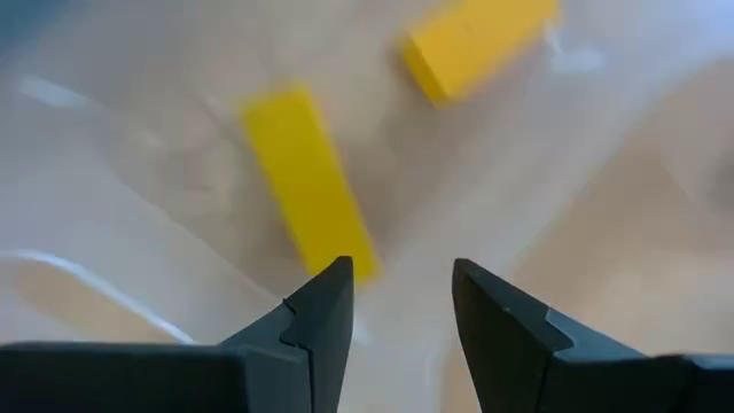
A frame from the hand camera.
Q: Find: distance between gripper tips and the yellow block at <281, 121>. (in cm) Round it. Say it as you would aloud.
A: seven centimetres
